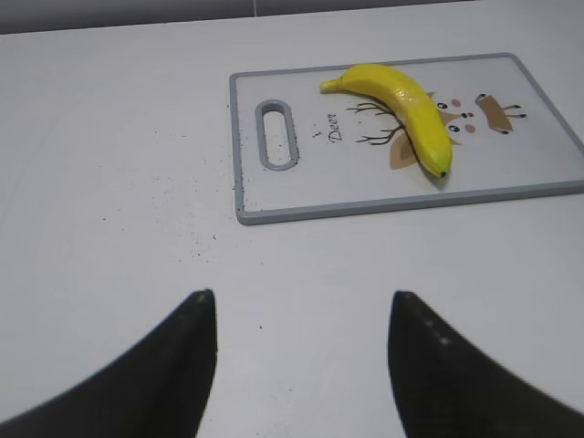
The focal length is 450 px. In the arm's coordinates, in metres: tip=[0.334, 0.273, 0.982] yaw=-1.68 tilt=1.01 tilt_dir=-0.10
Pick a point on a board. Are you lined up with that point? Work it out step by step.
Board: at (365, 187)
Going straight down, the gripper lands: below the picture
Error right in the picture ~ 0.063 m
Error up in the picture ~ 0.230 m
Picture right, in the arm's axes = (cos(yaw), sin(yaw)) = (cos(-1.68), sin(-1.68)) = (-0.109, -0.994)
Picture up, in the arm's axes = (-sin(yaw), cos(yaw)) = (0.994, -0.109)
Move = error right * picture right + error up * picture up = 0.063 * (-0.109, -0.994) + 0.230 * (0.994, -0.109) = (0.222, -0.088) m
Goal = tip + move = (0.334, 0.273) + (0.222, -0.088) = (0.556, 0.185) m
Distance to move = sqrt(0.222**2 + (-0.088)**2) = 0.239 m
Lined up (within 0.02 m)? 0.239 >= 0.02, so no
